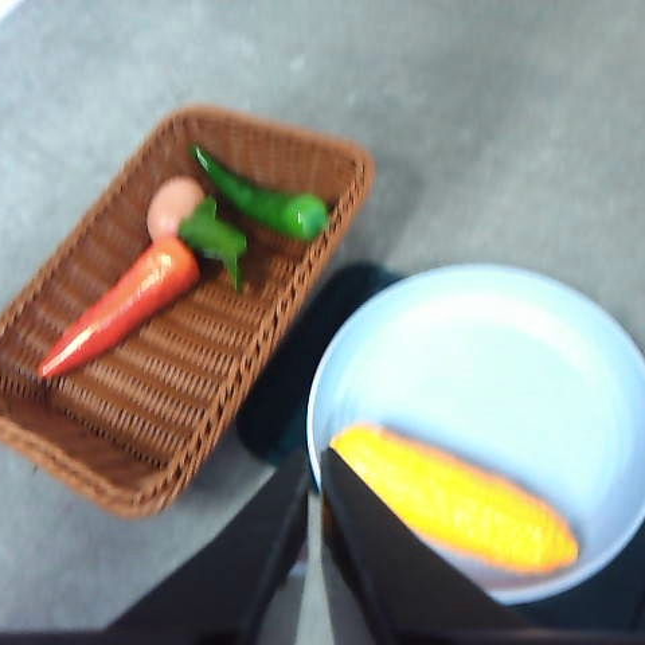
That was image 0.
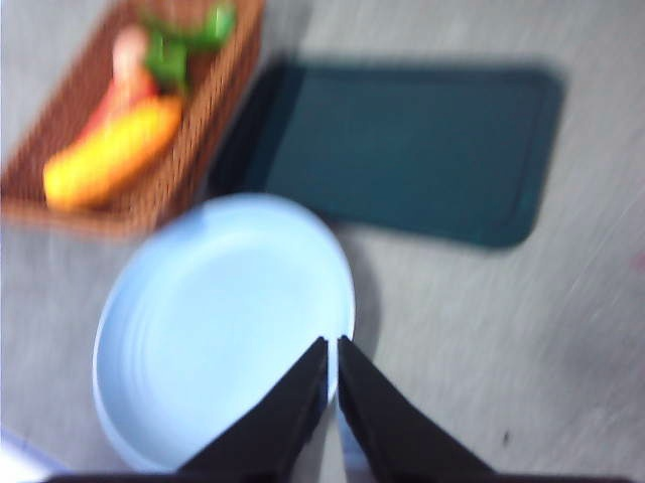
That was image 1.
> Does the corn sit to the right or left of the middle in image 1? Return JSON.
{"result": "left"}
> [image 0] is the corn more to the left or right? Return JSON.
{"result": "right"}
